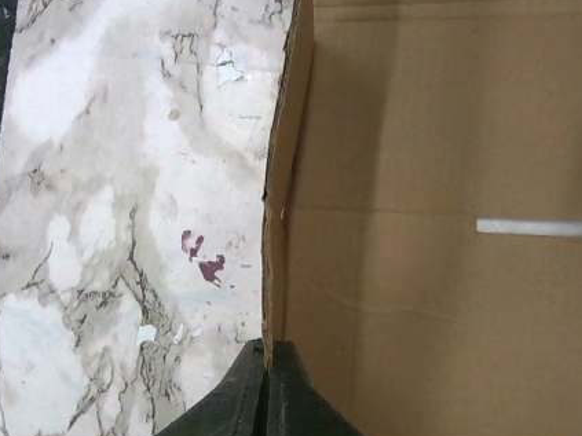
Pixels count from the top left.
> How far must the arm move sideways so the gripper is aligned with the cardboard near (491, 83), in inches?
2.5 inches right.
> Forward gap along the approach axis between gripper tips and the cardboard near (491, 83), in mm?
About 65 millimeters.
